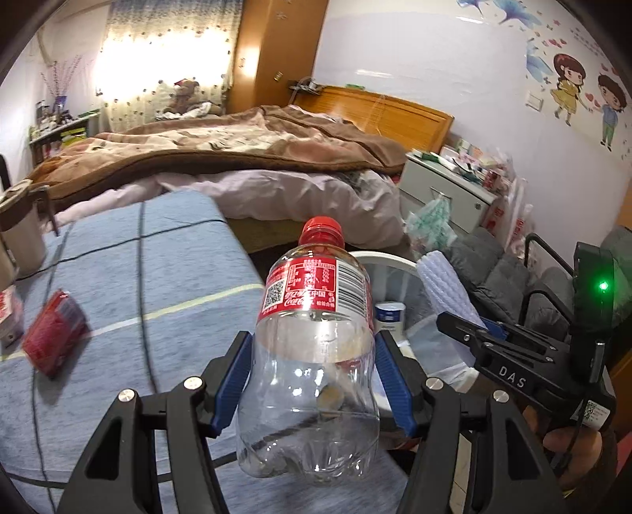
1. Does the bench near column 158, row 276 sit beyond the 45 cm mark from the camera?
Nope
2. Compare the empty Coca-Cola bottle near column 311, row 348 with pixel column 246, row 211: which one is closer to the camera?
empty Coca-Cola bottle near column 311, row 348
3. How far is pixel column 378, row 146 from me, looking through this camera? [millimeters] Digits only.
1036
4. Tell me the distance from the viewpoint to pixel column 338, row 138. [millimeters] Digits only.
1153
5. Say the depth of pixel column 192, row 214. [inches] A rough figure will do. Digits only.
14
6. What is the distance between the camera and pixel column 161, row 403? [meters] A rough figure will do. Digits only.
0.06
